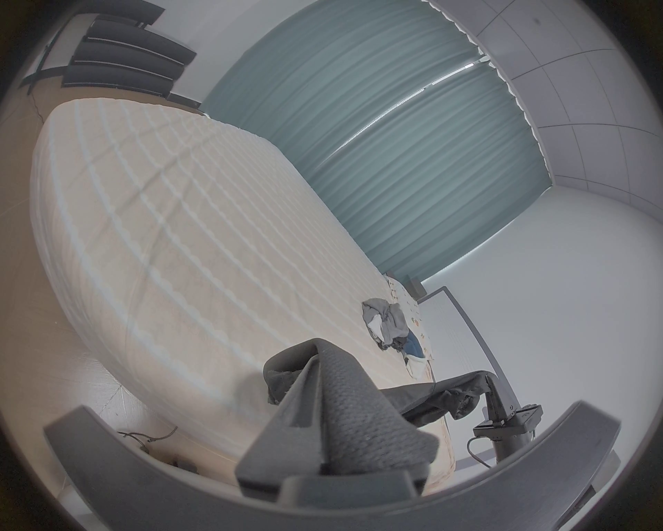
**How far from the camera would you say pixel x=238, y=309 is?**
29.5 cm.

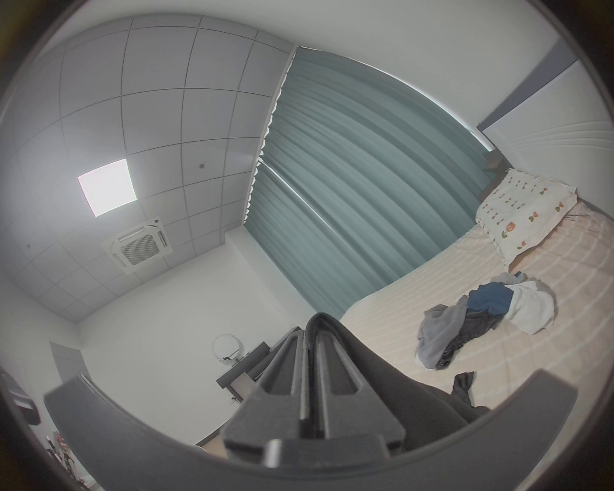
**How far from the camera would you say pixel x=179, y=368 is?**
192.8 cm.

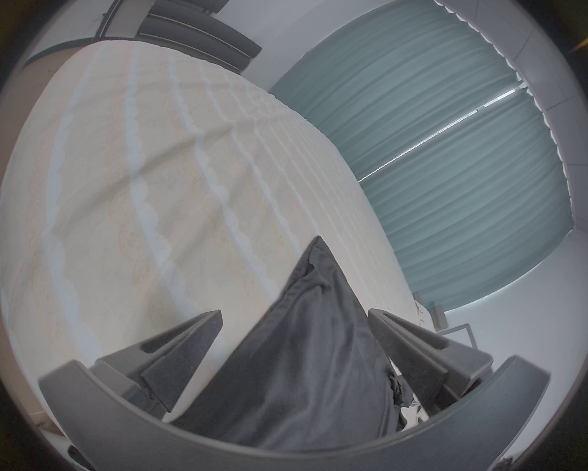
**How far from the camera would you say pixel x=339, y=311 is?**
22.0 cm.

